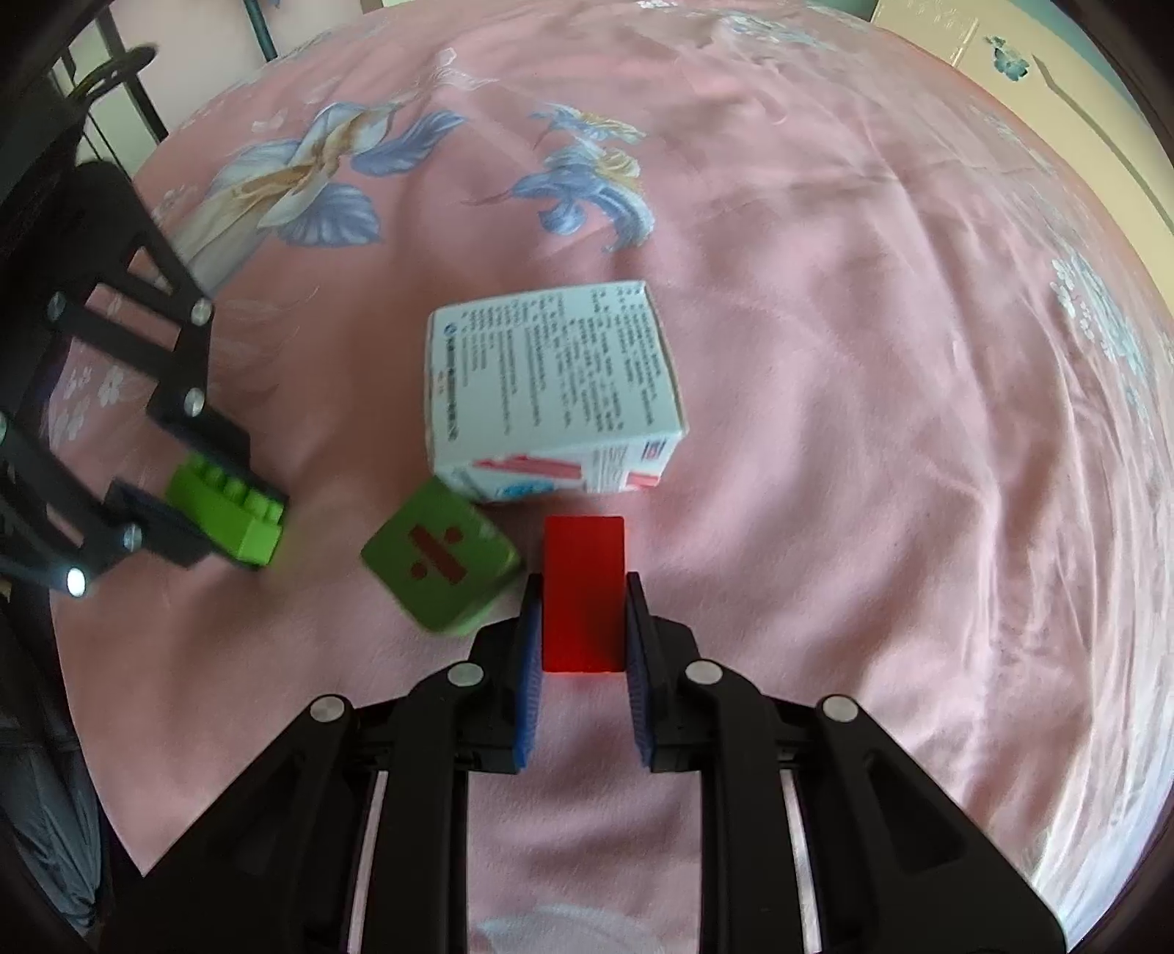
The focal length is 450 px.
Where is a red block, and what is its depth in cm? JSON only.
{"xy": [585, 568], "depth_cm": 10.8}
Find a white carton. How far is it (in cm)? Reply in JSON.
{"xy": [552, 389], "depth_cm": 9.5}
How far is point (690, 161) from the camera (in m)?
0.172
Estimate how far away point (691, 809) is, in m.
0.098
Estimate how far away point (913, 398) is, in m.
0.135
